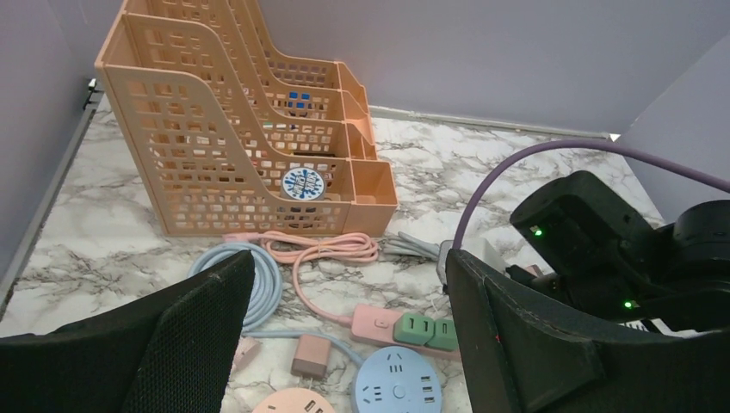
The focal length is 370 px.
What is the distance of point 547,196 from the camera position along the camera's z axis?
0.950ft

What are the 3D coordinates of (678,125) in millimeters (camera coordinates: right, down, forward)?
(682, -189, 810)

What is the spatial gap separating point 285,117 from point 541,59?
0.524 m

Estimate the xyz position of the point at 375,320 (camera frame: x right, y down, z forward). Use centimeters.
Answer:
(1.0, 14.3, 48.7)

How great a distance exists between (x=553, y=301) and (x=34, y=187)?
68.5 cm

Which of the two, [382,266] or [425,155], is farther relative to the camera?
[425,155]

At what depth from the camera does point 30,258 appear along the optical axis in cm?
46.4

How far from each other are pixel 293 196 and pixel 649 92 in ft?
2.785

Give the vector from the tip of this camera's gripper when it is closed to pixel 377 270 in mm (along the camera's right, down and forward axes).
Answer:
(21, 71, 415)

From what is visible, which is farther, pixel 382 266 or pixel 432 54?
pixel 432 54

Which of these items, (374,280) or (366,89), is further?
(366,89)

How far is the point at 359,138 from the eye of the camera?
0.627 meters

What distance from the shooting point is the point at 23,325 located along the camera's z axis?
0.421 m

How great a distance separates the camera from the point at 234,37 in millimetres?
460

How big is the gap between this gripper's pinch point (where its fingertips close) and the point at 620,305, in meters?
0.242

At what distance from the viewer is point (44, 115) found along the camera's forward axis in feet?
1.815

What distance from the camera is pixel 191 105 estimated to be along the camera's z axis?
348 millimetres

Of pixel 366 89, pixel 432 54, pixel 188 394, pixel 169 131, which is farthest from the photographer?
pixel 366 89

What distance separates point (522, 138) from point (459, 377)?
0.559 m

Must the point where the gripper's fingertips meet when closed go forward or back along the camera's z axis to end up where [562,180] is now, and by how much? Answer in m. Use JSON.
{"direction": "forward", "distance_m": 0.141}

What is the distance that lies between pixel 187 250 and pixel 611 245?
494 millimetres

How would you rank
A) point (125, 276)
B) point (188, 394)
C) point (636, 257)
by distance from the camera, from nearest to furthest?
point (188, 394) < point (636, 257) < point (125, 276)

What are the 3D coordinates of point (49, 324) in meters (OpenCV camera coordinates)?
(-0.369, 0.131, 0.427)

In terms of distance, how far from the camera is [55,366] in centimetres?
5.3

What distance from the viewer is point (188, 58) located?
39.5cm

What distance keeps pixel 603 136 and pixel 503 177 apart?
383 mm

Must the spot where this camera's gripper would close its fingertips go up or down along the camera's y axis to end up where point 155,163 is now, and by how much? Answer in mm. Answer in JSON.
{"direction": "up", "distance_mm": 70}
